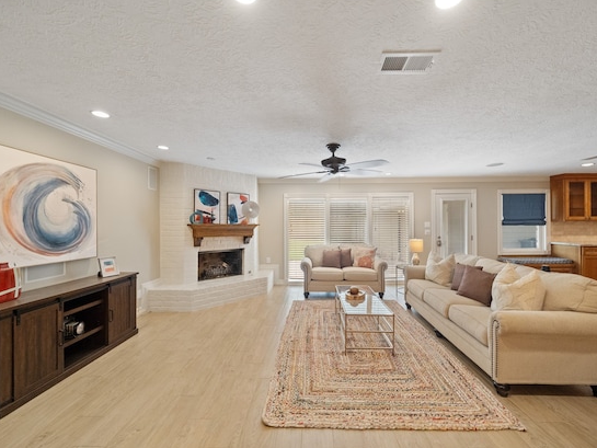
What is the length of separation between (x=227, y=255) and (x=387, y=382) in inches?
163

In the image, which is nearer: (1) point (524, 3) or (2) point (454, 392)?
(1) point (524, 3)

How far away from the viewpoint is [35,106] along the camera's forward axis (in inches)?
104

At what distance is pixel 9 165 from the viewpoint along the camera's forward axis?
247 cm

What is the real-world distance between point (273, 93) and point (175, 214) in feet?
11.1

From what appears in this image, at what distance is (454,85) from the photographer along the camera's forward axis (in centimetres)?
206

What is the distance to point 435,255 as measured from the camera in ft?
14.1

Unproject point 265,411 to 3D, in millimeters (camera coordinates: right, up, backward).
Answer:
(-239, -1386, -2023)

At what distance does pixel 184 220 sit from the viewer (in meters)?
4.88

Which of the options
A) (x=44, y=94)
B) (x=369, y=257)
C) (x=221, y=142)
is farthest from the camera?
(x=369, y=257)

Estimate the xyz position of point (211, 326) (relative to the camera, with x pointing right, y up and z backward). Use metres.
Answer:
(-1.18, -1.41, -3.78)

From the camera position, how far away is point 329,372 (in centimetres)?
251

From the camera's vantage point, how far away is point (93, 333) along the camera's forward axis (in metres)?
3.06

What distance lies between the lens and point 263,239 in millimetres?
6500

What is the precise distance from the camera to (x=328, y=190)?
638 centimetres

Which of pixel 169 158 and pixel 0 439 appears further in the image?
pixel 169 158

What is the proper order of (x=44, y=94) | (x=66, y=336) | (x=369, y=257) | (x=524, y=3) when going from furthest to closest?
1. (x=369, y=257)
2. (x=66, y=336)
3. (x=44, y=94)
4. (x=524, y=3)

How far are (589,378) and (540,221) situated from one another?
5.35m

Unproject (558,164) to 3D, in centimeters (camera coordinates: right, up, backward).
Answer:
(485, 111, -481)

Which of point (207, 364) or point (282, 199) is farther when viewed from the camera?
point (282, 199)

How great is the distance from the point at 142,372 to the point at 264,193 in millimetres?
4451

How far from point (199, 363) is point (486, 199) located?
264 inches

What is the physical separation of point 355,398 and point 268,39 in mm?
2619
